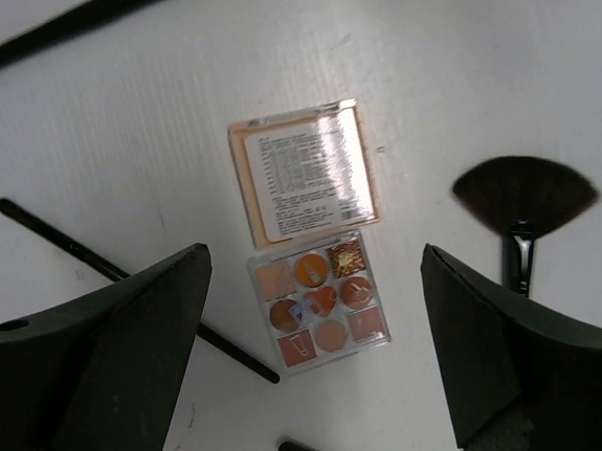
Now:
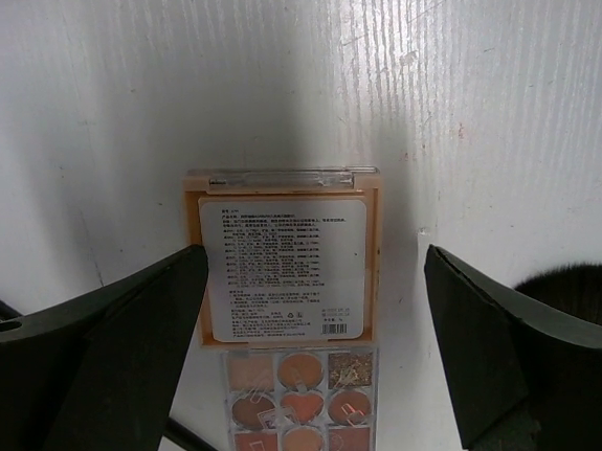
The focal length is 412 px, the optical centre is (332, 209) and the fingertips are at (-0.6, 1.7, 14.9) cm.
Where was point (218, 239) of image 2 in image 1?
[259, 161]
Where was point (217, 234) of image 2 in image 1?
[258, 158]
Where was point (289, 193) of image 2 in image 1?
[300, 119]
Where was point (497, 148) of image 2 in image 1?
[416, 85]
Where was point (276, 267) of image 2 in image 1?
[301, 174]
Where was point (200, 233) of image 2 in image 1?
[246, 159]
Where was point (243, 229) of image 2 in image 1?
[275, 150]
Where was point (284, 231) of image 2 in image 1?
[302, 146]
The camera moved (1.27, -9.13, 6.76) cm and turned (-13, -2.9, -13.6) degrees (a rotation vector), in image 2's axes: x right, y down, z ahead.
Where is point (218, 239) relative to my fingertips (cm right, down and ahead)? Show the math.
In image 1: (259, 161)
Lens distortion: small
Without the rotation = (259, 161) rotated by (13, 2.9, 13.6) degrees = (302, 49)
Parallax in y = 49 - 239 = -190 px
Pixels from centre = 49 - 209 = -160 px
Depth = (focal length · move down - pixels from centre · move ahead) / parallax = (412 · (-9.13) - (-160) · 6.76) / (-190) = (-3761.56 - (-1081.6)) / (-190) = -2679.96 / (-190) = 14.1 cm
Right of the camera = (x - centre x) · depth / focal length = (218 - 332) · 14.1 / 412 = -3.9 cm
Down from the camera = (y - centre y) · depth / focal length = (239 - 209) · 14.1 / 412 = 1.0 cm
Offset = (right, down, depth) - fingertips = (-3.9, 1.0, 14.1) - (-0.6, 1.7, 14.9) = (-3.3, -0.7, -0.8) cm
Between the fingers? maybe
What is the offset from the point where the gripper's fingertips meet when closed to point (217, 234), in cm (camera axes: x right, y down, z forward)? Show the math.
In image 1: (258, 158)
Lens distortion: small
Without the rotation = (258, 158) rotated by (13, 2.9, 13.6) degrees = (302, 45)
Parallax in y = 45 - 234 = -189 px
Pixels from centre = 45 - 209 = -164 px
Depth = (focal length · move down - pixels from centre · move ahead) / parallax = (412 · (-9.13) - (-164) · 6.76) / (-189) = (-3761.56 - (-1108.64)) / (-189) = -2652.92 / (-189) = 14.0 cm
Right of the camera = (x - centre x) · depth / focal length = (217 - 332) · 14.0 / 412 = -3.9 cm
Down from the camera = (y - centre y) · depth / focal length = (234 - 209) · 14.0 / 412 = 0.8 cm
Offset = (right, down, depth) - fingertips = (-3.9, 0.8, 14.0) - (-0.6, 1.7, 14.9) = (-3.3, -0.9, -0.9) cm
Between the fingers? maybe
